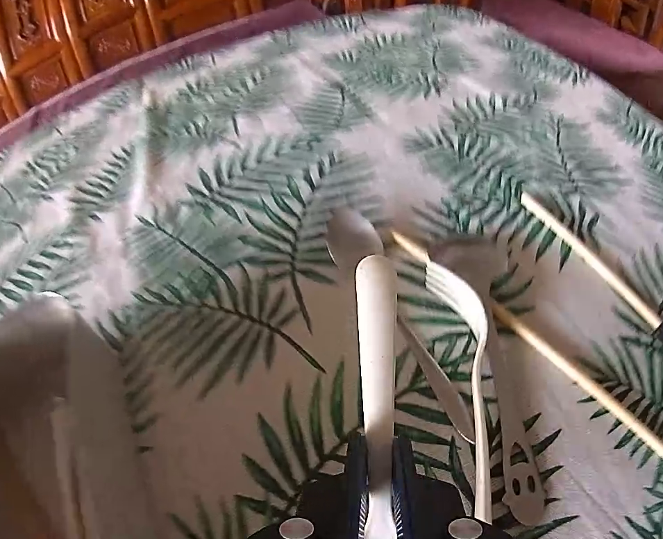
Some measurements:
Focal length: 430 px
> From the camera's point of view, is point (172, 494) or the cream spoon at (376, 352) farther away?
Point (172, 494).
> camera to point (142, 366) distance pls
20.9cm.
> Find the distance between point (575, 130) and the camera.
32.3cm.
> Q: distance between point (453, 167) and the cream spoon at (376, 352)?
20.1cm.
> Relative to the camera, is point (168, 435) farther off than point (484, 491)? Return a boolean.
True
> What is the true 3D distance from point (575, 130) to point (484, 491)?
32.3cm.
